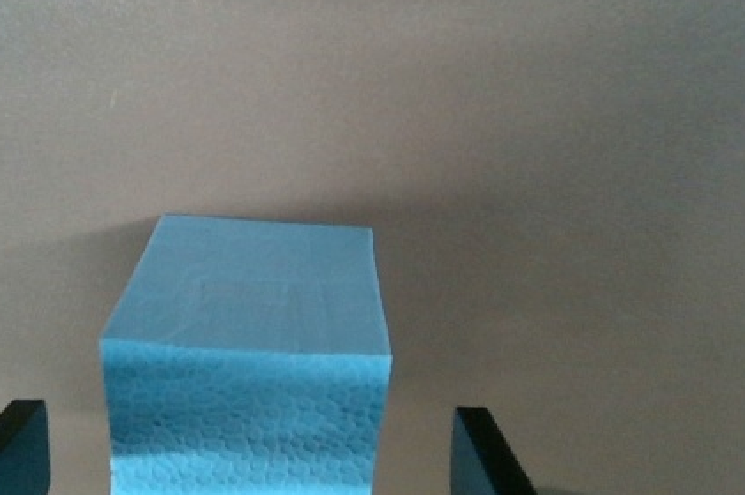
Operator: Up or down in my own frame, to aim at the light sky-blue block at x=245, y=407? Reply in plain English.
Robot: From the wrist cam's viewpoint, getting the tool on the light sky-blue block at x=245, y=407 means going up.
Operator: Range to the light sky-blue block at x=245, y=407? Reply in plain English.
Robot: The light sky-blue block at x=245, y=407 has a depth from the camera of 138 millimeters.
